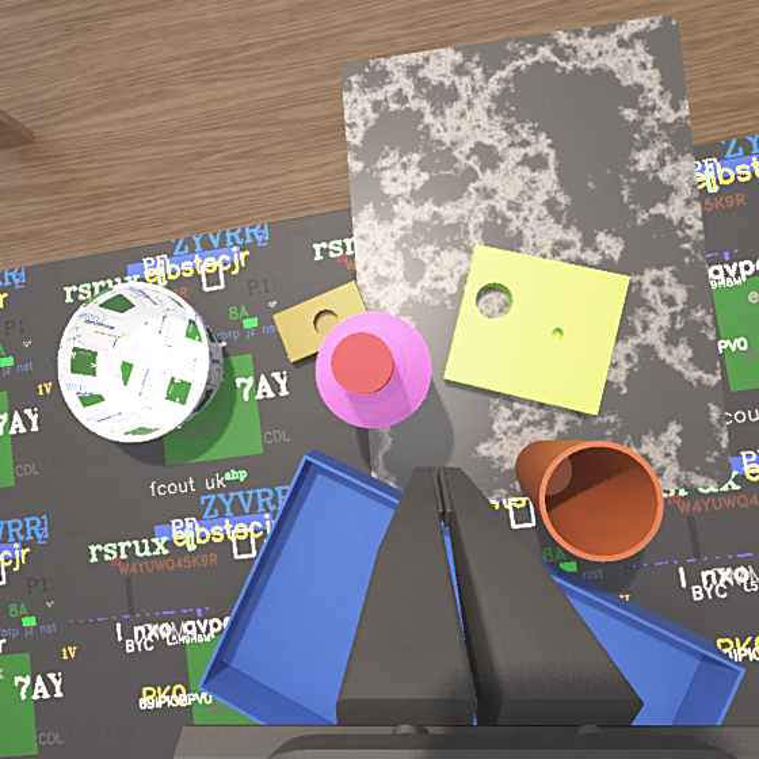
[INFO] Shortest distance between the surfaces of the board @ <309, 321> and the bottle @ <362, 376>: 0.008 m
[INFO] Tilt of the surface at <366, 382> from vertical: 90°
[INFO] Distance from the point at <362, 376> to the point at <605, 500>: 0.198 m
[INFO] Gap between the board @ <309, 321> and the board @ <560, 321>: 0.066 m
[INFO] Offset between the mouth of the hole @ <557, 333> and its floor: 0.010 m
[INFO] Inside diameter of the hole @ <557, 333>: 0.009 m
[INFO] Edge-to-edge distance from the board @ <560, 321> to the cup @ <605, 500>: 0.027 m
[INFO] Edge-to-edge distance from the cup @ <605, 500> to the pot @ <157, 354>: 0.240 m
